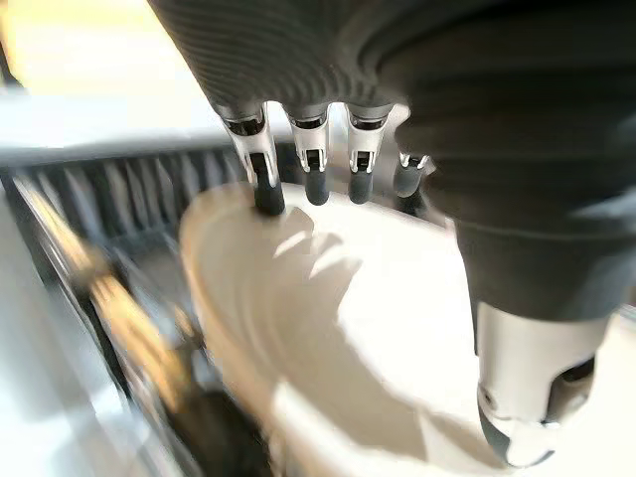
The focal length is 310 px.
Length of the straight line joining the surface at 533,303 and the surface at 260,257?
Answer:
11.7 cm.
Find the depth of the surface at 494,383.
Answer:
7.8 cm.
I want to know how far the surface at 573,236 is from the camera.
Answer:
5.2 cm.
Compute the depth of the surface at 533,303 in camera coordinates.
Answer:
6.1 cm.
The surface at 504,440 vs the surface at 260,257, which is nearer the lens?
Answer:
The surface at 504,440.
